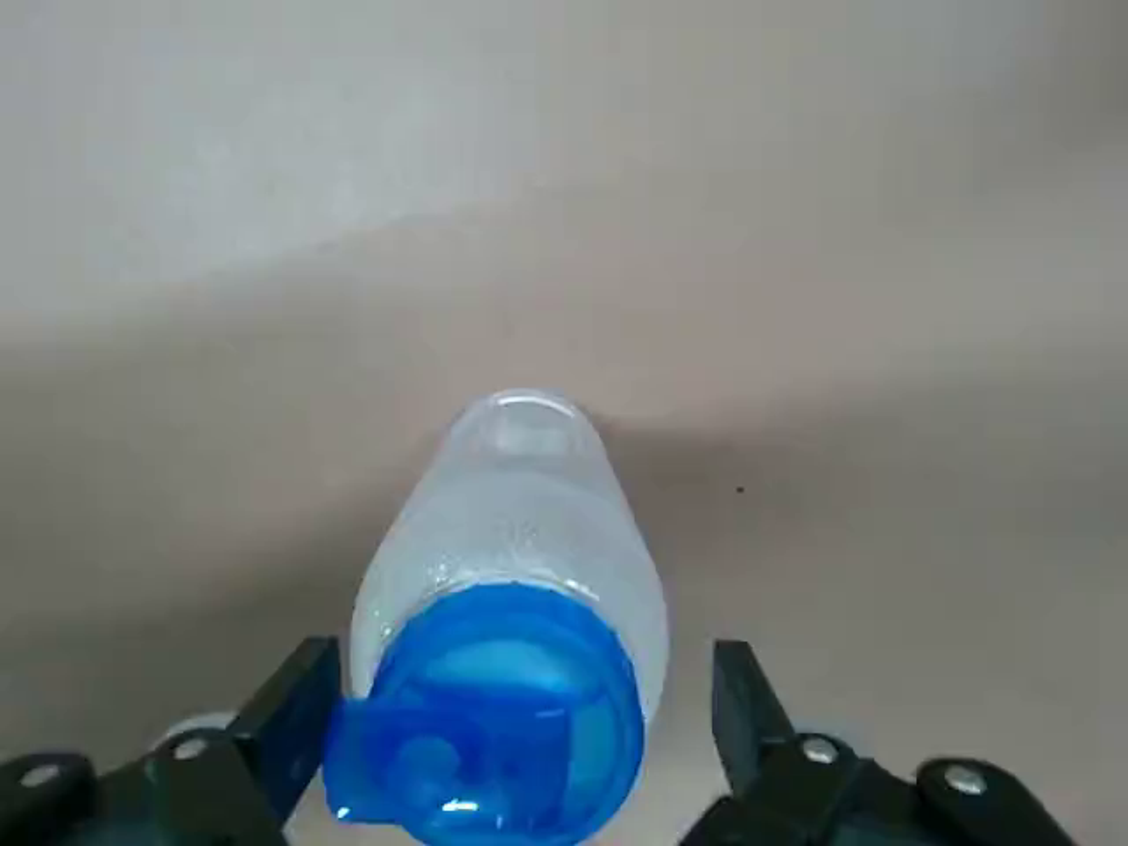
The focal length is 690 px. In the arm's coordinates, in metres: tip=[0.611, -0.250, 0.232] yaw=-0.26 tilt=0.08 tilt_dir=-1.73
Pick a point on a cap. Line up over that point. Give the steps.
Cap: pixel (496, 723)
Going straight down, the gripper lands at: (530, 654)
Offset right in the image ~ -0.005 m
Offset up in the image ~ 0.003 m
Image right, in the arm's axes = (cos(yaw), sin(yaw)) = (cos(-0.26), sin(-0.26)) = (0.966, -0.257)
Image up, in the arm's axes = (-sin(yaw), cos(yaw)) = (0.257, 0.966)
Move = offset right * image right + offset up * image up = -0.005 * (0.966, -0.257) + 0.003 * (0.257, 0.966) = (-0.004, 0.004) m
Goal = tip + move = (0.611, -0.250) + (-0.004, 0.004) = (0.607, -0.246) m
Distance to move = sqrt((-0.004)**2 + 0.004**2) = 0.006 m
Already lined up (within 0.02 m)? 0.006 < 0.02, so yes
